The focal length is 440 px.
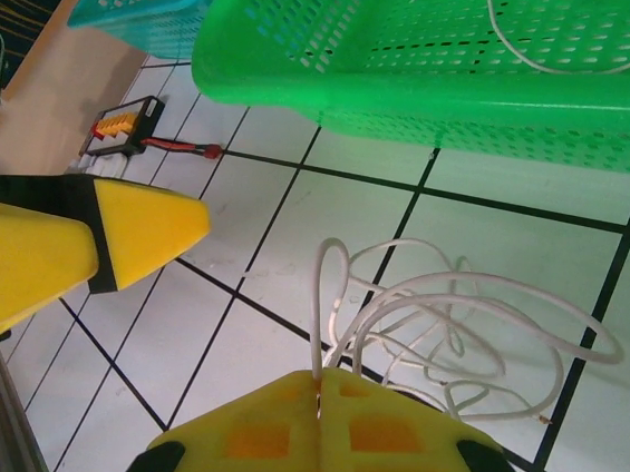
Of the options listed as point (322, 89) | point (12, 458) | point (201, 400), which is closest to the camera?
point (322, 89)

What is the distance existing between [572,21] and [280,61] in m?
0.17

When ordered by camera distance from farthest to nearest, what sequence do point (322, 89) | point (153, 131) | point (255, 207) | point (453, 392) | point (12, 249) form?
point (153, 131) > point (255, 207) > point (453, 392) > point (322, 89) > point (12, 249)

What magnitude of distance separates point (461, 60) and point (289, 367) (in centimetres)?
20.3

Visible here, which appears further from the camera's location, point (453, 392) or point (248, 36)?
point (248, 36)

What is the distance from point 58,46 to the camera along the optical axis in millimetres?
597

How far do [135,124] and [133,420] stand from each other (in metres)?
0.32

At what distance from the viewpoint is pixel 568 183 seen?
0.20m

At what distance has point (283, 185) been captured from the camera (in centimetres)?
31.6

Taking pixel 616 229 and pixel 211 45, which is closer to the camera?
pixel 616 229

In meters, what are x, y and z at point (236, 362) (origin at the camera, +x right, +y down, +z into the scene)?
(-0.049, 0.079, 0.274)

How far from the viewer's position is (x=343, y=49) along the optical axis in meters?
0.31

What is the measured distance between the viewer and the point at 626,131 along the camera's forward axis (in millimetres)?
102

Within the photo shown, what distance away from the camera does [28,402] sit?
0.42m

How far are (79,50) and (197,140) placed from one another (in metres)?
0.34

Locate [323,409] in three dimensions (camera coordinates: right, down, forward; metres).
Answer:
(0.001, 0.029, 0.073)

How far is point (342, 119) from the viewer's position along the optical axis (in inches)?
9.99

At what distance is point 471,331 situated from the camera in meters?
0.19

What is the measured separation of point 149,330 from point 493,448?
325 mm

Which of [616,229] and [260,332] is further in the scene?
[260,332]

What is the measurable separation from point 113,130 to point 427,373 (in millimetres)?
467

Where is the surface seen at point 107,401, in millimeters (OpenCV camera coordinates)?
(-162, 130, 340)

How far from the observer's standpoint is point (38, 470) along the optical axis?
0.36 metres
